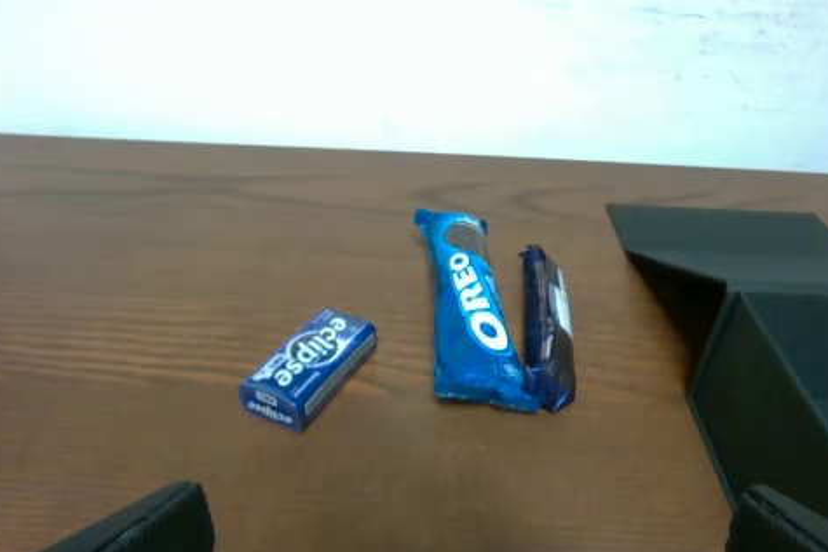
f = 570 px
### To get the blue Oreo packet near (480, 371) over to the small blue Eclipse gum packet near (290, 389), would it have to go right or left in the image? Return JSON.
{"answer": "left"}

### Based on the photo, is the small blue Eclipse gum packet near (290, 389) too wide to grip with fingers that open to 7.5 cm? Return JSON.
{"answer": false}

